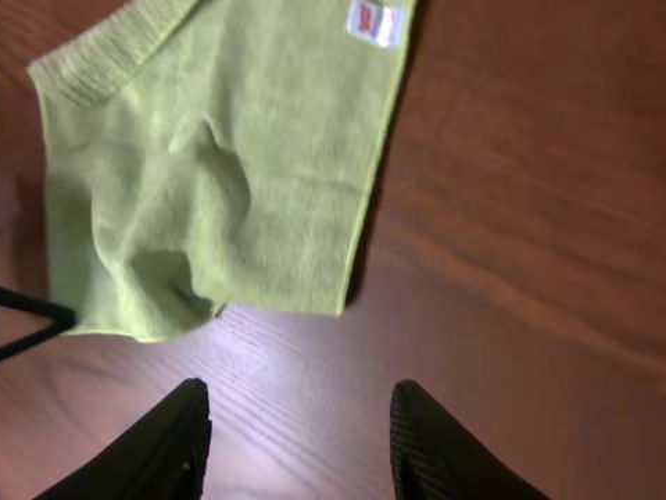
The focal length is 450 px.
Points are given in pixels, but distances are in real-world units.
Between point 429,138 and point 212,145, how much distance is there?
0.501ft

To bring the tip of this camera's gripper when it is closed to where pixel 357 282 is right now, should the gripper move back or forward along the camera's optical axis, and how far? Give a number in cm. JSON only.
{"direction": "forward", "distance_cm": 21.1}

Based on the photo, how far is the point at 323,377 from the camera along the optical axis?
31.7 centimetres

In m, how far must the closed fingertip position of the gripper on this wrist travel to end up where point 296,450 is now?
0.259

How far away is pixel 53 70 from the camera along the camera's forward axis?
355 millimetres

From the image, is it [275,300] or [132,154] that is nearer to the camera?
[275,300]

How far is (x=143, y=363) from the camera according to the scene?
1.168 ft

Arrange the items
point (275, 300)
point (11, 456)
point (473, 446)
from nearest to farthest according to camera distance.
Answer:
point (473, 446), point (275, 300), point (11, 456)

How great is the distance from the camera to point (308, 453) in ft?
1.065

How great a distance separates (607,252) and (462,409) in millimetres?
127

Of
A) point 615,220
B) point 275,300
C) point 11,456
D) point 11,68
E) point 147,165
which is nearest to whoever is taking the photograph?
point 615,220

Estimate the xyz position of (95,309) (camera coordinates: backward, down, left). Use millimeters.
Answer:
(-364, 50, 201)

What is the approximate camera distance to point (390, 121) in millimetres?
292

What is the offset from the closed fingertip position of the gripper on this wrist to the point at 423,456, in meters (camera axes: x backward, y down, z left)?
(0.022, -0.002, -0.022)

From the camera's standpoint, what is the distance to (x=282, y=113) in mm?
307

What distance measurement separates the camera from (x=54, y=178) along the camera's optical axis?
364 mm

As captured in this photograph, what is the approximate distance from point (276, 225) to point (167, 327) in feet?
0.371

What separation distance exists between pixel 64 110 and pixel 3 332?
0.703 ft

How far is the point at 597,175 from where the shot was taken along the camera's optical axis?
266 millimetres

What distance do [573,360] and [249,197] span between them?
231mm

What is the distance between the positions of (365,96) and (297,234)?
0.101 meters

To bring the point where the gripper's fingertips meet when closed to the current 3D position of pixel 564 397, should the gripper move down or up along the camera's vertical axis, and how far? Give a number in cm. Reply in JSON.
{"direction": "down", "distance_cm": 5.4}

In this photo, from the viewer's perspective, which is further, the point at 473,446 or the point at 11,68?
the point at 11,68

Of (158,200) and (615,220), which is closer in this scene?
(615,220)

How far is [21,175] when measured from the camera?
1.224ft

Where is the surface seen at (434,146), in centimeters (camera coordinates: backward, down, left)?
(-28.7, -6.5, -6.3)

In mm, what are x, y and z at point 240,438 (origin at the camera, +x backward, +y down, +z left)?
(-338, 143, 71)
